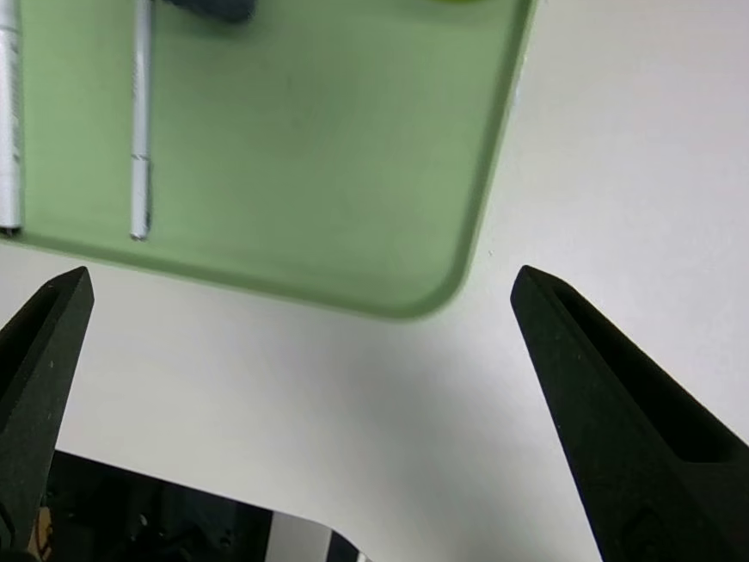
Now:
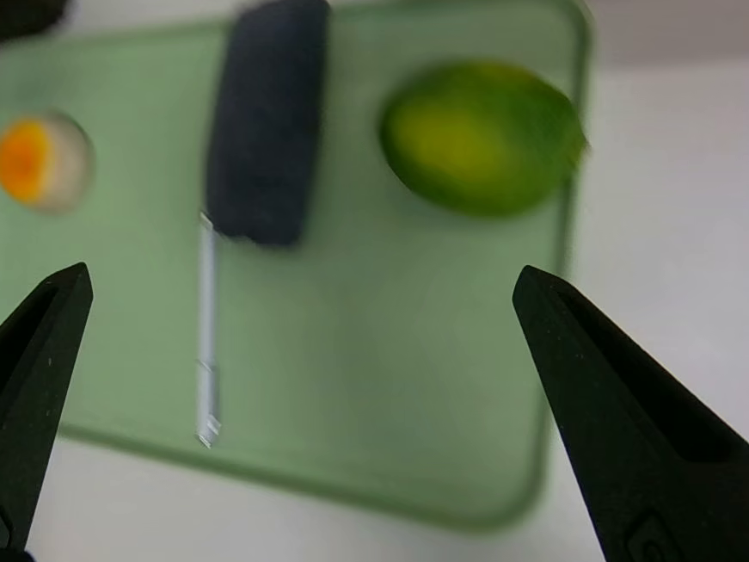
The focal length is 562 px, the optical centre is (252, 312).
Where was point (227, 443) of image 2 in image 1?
[162, 239]
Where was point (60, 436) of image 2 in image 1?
out of view
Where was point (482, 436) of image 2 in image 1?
[417, 233]
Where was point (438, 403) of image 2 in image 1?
[378, 199]
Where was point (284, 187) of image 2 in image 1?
out of view
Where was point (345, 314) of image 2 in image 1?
[292, 105]
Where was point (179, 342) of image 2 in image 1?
[110, 131]
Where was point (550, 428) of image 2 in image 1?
[480, 224]
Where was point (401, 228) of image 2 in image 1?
[358, 9]
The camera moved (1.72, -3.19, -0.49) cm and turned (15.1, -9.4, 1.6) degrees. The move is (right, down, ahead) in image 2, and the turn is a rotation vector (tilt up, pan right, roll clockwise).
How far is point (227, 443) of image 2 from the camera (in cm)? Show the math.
Match in image 1: (162, 239)
Lens distortion: small
With the camera's turn undone = (162, 239) rotated by (-15.1, 9.4, -1.6) degrees = (256, 390)
Disparity in y = 390 - 443 = -53 px
Pixels from centre = 390 - 312 = 78 px
Depth = (focal length * move down - pixels from centre * move ahead) / disparity = (562 * (-3.19) - 78 * (-0.49)) / (-53) = (-1792.78 - (-38.22)) / (-53) = -1754.56 / (-53) = 33.1 cm
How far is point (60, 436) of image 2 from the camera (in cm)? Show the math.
Match in image 1: out of view, so can't triangulate
Depth: about 38.2 cm
